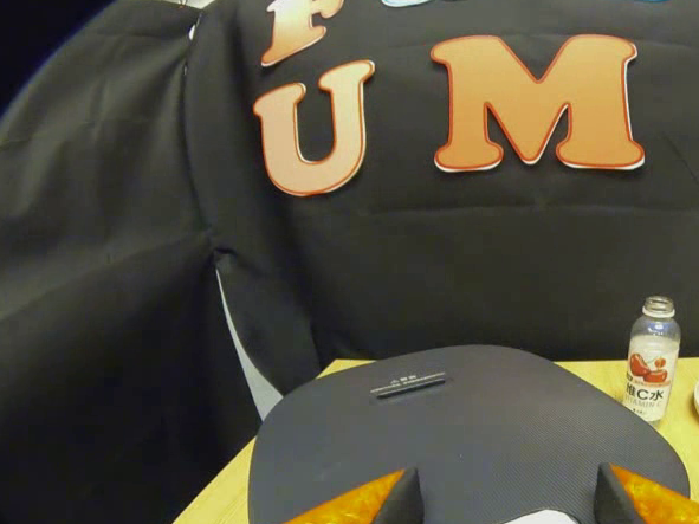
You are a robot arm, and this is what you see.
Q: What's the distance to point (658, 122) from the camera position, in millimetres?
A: Around 445 mm
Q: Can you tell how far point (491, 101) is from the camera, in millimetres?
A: Around 577 mm
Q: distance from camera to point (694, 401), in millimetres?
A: Around 310 mm
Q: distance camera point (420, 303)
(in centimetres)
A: Around 74.9 cm
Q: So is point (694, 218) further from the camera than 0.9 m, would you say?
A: No
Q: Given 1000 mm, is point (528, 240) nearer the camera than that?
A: Yes
